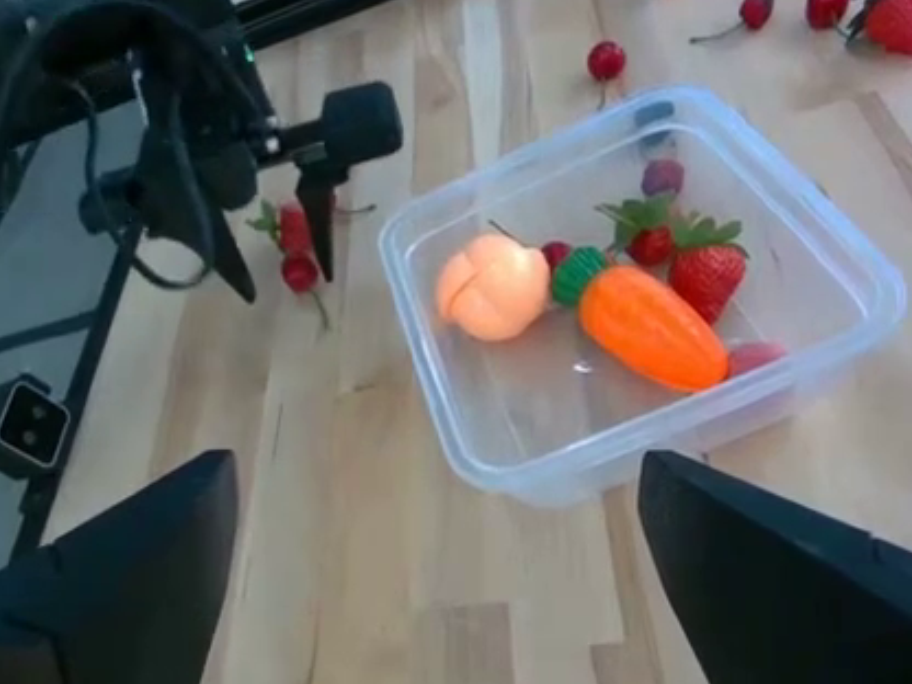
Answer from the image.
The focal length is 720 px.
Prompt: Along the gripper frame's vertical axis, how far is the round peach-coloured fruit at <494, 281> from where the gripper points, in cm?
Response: 2.7cm down

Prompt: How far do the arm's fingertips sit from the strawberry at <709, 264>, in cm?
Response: 25.2cm

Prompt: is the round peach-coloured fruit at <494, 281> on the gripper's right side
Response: yes

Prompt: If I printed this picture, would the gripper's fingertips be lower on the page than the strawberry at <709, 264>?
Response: yes

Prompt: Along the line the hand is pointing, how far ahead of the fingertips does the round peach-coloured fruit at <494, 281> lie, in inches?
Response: 9.1in

